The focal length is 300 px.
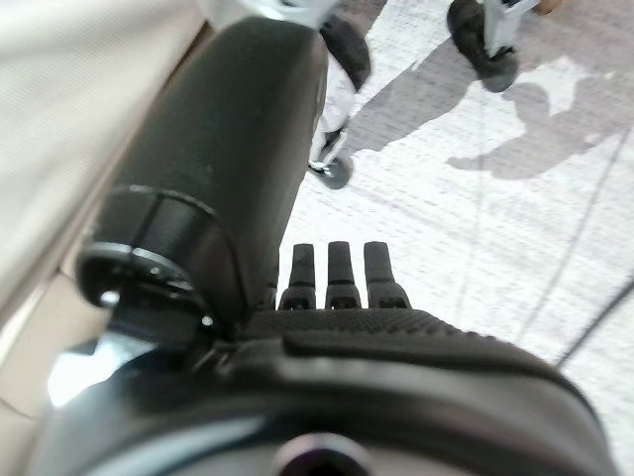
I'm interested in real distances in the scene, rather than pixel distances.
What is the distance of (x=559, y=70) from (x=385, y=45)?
31.5 centimetres

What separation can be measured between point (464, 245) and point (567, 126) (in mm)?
274

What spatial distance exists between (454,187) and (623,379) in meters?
0.415

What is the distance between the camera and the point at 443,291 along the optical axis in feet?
1.771

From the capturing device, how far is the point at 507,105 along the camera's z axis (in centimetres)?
54.5

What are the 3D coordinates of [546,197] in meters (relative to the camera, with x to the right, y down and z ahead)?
(0.437, -0.067, 0.517)

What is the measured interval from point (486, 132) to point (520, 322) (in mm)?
341

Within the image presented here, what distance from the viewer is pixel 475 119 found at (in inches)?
21.79

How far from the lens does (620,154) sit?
0.500m

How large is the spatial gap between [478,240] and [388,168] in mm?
206

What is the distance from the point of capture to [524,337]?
0.510m

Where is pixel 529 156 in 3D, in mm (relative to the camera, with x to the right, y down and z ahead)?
(417, -142, 528)

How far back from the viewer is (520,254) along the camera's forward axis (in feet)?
1.699

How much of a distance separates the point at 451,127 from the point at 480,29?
0.553ft

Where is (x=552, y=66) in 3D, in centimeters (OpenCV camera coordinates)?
(47.2, -30.9, 53.8)

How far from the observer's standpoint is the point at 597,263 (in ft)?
1.623

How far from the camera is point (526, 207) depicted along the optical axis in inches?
20.54

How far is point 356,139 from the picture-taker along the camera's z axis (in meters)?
0.594
